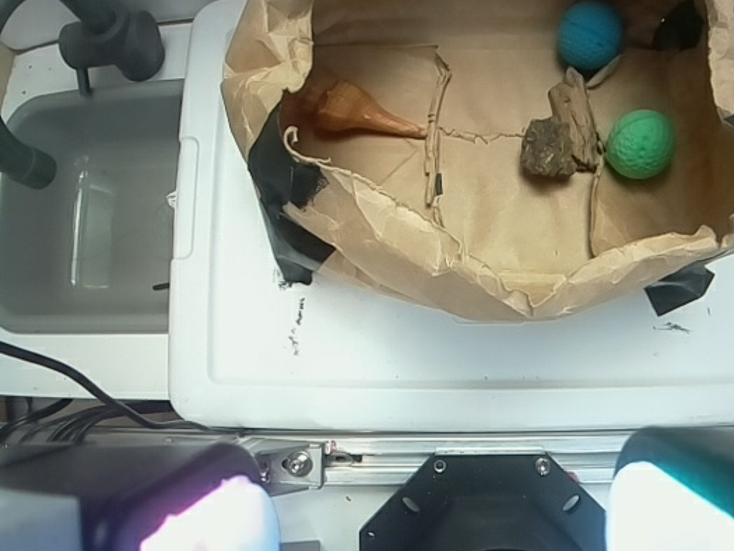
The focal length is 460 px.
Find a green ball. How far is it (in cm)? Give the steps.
Position in the image: (641, 146)
Opposite edges: (639, 109), (639, 179)
Apparent span = 179 - 109 = 70 px
True span: about 4.0 cm
Distance = focal length * true span / apparent span = 460 * 4.0 / 70 = 26.3 cm
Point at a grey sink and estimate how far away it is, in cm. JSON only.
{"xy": [85, 218], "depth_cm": 34.0}
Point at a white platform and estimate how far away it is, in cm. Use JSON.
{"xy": [420, 357], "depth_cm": 29.0}
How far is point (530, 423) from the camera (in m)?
0.283
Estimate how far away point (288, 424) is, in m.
0.288
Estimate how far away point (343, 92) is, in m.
0.277
